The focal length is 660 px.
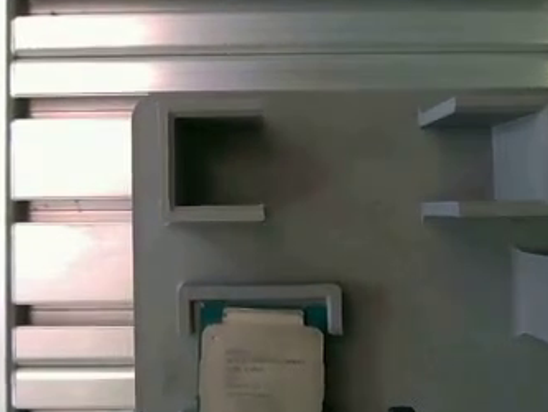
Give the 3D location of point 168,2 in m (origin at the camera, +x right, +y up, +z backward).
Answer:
(-0.041, 0.079, -0.250)

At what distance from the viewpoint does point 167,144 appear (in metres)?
0.20

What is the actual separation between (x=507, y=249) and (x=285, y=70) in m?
0.11

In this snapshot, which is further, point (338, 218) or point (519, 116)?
point (338, 218)

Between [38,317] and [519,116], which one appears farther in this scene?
[38,317]

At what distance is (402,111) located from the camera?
248 millimetres

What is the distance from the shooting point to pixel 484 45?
0.845 feet

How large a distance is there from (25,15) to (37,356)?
0.437ft

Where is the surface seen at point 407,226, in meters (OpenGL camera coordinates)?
(0.049, -0.007, -0.248)

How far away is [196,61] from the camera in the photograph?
0.25 m

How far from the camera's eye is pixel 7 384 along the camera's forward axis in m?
0.25

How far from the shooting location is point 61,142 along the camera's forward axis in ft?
0.81

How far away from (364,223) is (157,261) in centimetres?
7.8

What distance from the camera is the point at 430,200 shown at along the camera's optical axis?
249 mm

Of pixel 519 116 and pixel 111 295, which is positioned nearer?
pixel 519 116

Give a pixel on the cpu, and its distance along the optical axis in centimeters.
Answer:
[260, 379], 22.9 centimeters

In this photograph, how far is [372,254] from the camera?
0.25m

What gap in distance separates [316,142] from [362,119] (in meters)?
0.02
